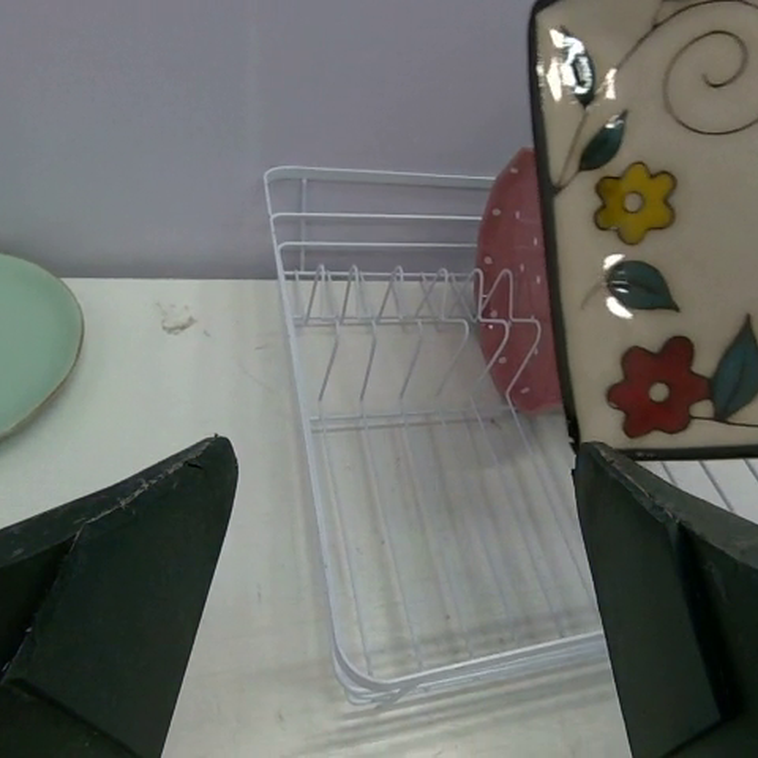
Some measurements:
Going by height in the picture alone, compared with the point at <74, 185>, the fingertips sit lower.
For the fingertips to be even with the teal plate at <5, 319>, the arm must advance 0.234 m.
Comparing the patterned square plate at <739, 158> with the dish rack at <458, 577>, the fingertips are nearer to the patterned square plate.
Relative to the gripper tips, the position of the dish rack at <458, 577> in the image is lower.
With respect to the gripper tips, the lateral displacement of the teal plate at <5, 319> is 0.300 m left.
